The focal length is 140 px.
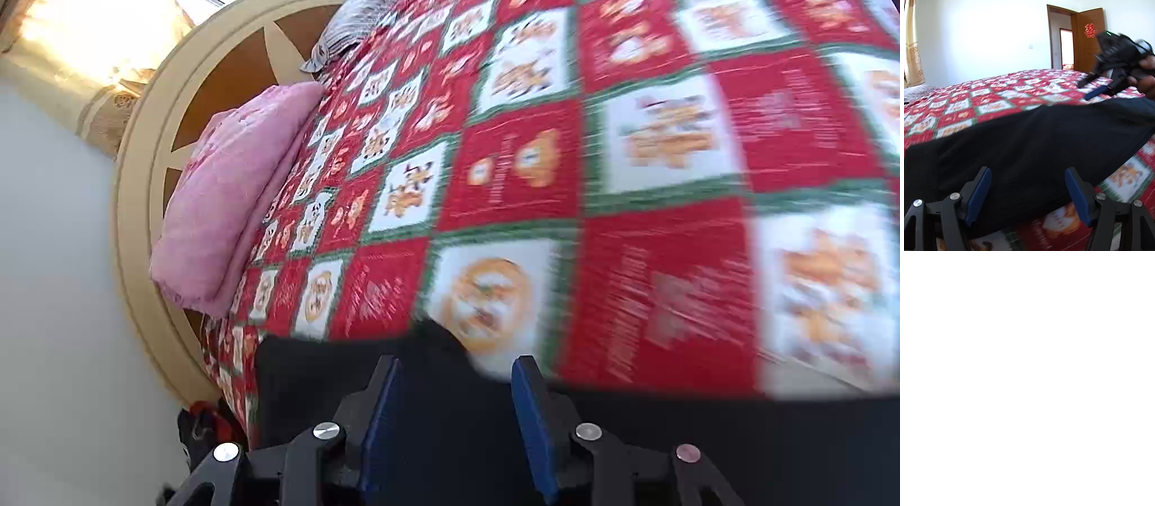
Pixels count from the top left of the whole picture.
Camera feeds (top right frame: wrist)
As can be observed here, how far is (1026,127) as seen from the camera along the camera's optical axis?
186mm

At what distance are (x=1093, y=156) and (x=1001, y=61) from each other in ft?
8.16

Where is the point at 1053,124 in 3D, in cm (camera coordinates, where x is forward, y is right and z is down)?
(19.7, 3.5, -0.1)

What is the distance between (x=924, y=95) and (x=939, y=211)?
116.1cm

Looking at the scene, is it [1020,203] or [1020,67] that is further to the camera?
[1020,67]

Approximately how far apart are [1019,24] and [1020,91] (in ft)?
7.70

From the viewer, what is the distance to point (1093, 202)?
0.07 metres

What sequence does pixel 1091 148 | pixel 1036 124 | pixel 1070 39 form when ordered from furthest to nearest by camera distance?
pixel 1070 39
pixel 1036 124
pixel 1091 148

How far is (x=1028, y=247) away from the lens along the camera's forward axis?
0.260 ft

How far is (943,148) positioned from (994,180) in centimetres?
7.7

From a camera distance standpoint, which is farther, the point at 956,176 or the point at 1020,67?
the point at 1020,67

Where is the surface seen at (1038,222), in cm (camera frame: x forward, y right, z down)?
(9.9, 0.9, 8.6)

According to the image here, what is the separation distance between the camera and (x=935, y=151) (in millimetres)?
133

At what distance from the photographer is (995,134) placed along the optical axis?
0.17 metres

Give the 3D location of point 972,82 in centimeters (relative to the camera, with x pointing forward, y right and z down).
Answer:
(109.1, -49.8, -38.4)

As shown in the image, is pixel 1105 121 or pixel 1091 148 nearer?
pixel 1091 148

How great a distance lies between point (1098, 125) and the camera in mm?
203

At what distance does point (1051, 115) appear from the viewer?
0.22 meters

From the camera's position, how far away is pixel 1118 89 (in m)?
0.25

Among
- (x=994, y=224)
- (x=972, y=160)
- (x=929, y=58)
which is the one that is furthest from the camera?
(x=929, y=58)

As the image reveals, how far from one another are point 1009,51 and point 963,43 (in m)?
0.84

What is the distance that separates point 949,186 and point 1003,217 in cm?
5.9

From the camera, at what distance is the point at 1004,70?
92.03 inches
